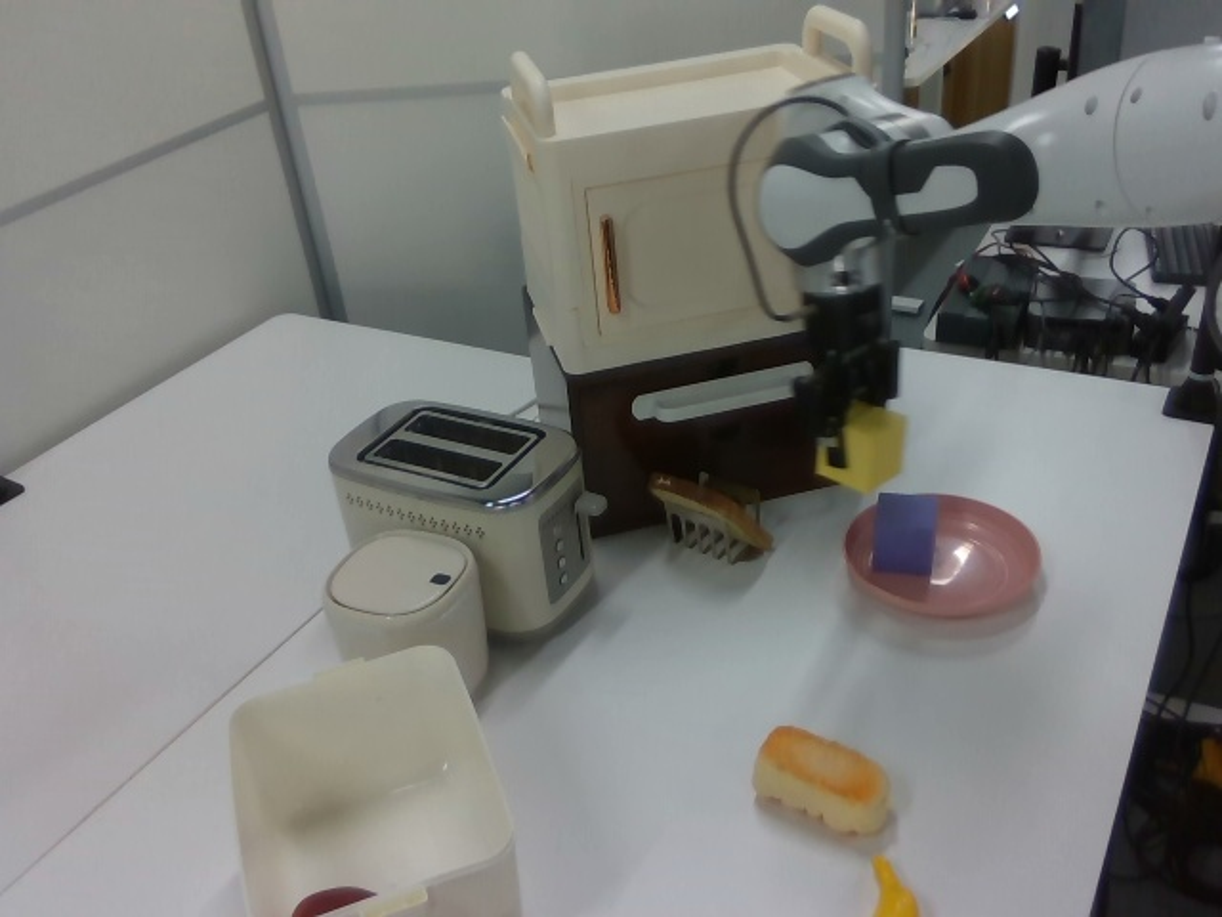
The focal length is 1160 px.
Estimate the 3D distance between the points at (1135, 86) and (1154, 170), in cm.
5.6
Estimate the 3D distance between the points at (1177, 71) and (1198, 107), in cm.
3.5
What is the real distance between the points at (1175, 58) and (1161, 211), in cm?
9.1
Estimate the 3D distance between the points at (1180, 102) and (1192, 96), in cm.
0.7
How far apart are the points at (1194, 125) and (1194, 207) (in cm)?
5.3
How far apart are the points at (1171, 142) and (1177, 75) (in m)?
0.041
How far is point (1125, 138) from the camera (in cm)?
71.5
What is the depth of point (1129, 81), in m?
0.723
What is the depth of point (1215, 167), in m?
0.676
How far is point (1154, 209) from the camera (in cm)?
72.8
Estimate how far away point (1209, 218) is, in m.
0.715
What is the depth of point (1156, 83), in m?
0.704
